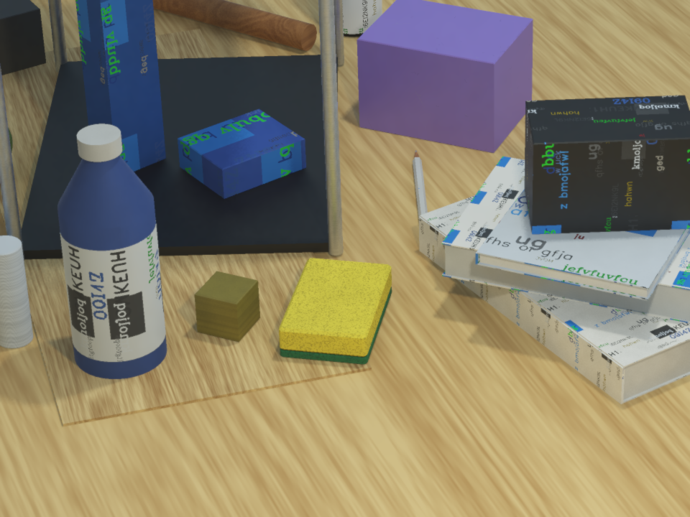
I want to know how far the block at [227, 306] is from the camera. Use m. 1.64 m
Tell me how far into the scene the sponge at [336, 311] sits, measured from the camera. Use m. 1.63 m
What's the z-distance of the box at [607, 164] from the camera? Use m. 1.60 m
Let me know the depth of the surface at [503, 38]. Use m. 1.87 m
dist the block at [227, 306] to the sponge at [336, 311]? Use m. 0.08 m
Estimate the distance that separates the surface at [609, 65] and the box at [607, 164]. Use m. 0.42 m
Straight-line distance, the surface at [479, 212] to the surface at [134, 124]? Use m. 0.32 m
